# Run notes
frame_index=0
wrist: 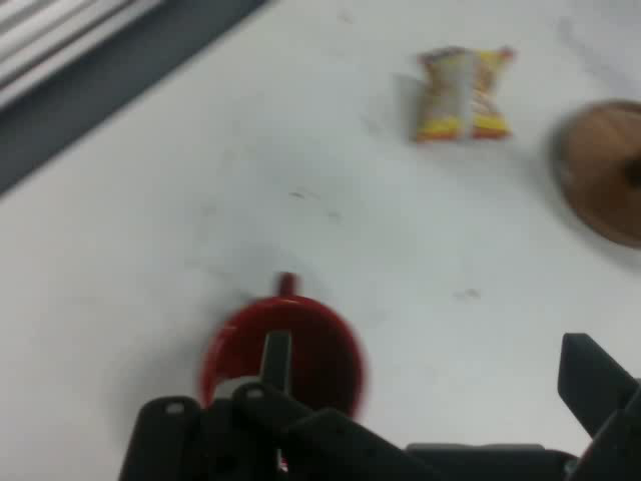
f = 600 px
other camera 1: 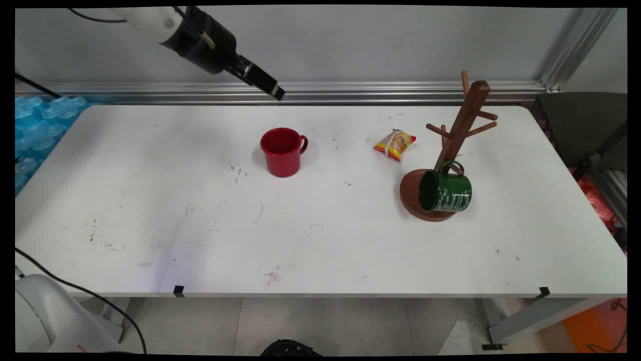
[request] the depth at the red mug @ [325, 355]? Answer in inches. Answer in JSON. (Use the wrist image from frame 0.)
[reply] {"answer_in": 16.9}
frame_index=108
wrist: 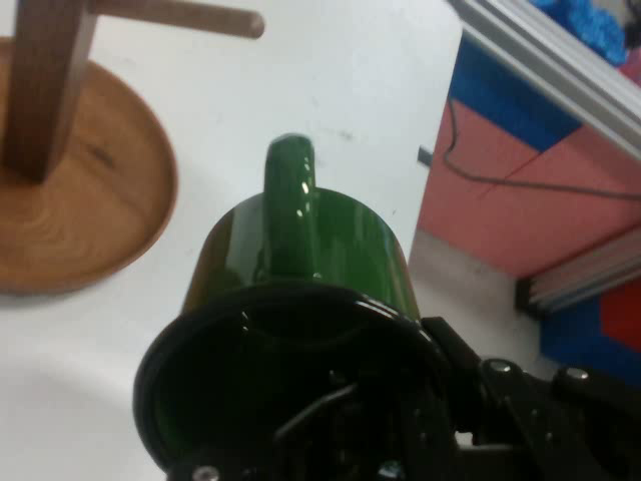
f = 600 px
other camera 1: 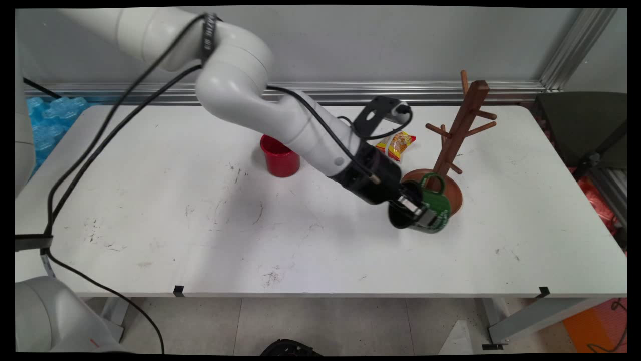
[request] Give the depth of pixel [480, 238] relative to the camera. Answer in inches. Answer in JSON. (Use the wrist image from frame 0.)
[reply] {"answer_in": 19.7}
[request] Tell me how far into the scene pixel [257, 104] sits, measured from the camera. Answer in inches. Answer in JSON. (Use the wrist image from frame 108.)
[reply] {"answer_in": 16.6}
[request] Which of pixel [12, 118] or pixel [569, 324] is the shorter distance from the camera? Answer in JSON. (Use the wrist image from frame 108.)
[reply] {"answer": "pixel [12, 118]"}
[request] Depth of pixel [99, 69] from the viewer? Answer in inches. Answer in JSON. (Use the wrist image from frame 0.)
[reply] {"answer_in": 19.8}
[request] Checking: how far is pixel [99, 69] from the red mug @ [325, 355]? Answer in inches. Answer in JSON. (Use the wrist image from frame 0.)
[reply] {"answer_in": 11.8}
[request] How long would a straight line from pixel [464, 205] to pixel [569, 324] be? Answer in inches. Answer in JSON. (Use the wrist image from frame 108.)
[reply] {"answer_in": 13.2}
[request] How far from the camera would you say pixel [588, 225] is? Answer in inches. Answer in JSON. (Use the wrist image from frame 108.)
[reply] {"answer_in": 44.7}
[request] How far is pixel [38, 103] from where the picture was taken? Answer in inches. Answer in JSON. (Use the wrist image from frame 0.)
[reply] {"answer_in": 18.9}
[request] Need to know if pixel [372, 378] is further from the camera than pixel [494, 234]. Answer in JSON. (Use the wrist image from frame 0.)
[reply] {"answer": false}
